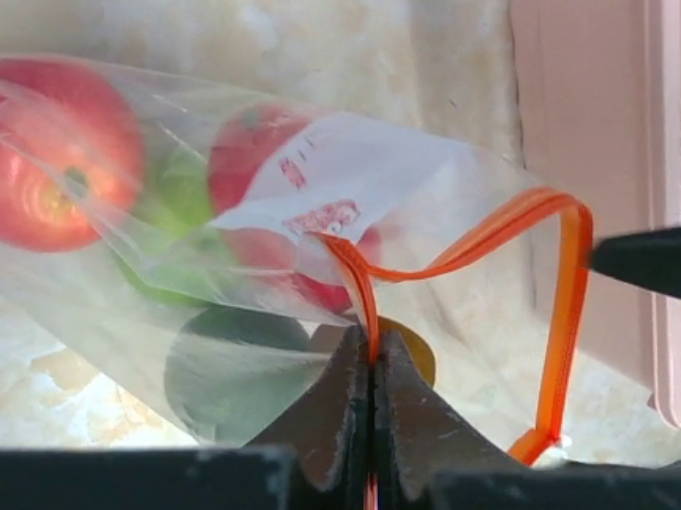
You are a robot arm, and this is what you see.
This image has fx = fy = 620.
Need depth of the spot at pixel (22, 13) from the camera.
Approx. 0.303 meters
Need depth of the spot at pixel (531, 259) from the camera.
Approx. 0.457 meters
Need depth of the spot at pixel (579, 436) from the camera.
Approx. 0.514 meters
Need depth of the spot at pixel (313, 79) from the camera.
Approx. 0.366 meters
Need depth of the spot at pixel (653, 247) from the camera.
Approx. 0.177 meters
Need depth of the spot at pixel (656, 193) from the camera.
Approx. 0.301 meters
